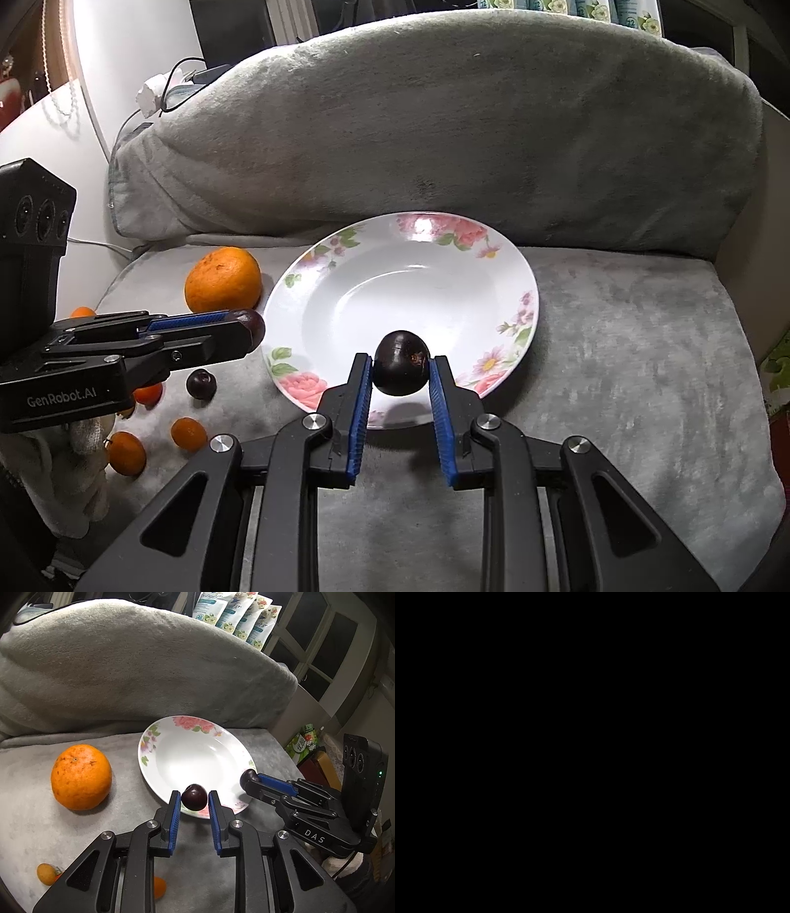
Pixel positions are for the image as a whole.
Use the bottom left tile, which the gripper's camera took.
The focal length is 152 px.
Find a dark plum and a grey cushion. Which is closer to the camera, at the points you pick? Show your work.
Dark plum: at (195, 796), depth ≈ 11.9 cm
Grey cushion: at (138, 666), depth ≈ 14.9 cm
Compare the depths: 11.9 < 14.9
Closer to the camera: dark plum
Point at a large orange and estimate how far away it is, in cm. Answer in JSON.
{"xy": [81, 776], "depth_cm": 10.8}
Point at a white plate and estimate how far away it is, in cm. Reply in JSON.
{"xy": [197, 753], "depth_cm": 24.8}
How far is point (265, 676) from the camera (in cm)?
26.5
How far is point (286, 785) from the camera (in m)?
0.159
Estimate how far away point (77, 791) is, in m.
0.103
